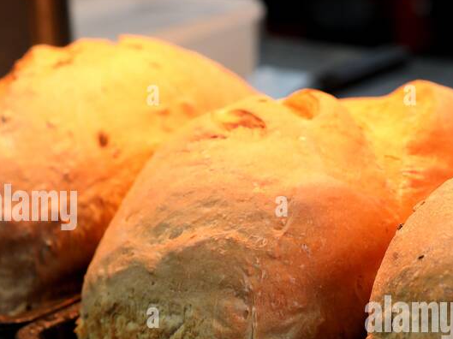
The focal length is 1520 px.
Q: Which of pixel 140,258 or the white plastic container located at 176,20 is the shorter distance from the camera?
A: Pixel 140,258 is closer.
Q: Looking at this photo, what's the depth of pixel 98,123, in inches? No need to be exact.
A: About 26 in.
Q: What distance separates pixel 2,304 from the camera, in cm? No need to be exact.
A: About 64 cm from the camera.
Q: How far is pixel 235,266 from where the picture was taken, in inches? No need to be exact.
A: It's roughly 22 in from the lens.
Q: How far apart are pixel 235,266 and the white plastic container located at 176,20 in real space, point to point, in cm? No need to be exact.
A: I'd say 59 cm.
